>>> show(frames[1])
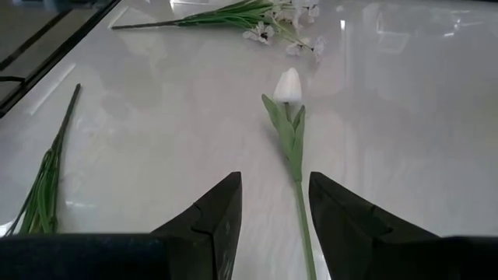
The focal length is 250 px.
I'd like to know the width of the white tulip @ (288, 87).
27 millimetres
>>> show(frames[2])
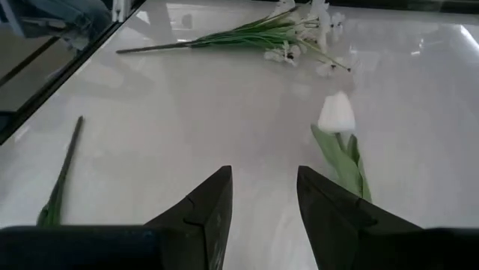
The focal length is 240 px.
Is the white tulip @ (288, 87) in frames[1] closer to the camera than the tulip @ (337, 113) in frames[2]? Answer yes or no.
No
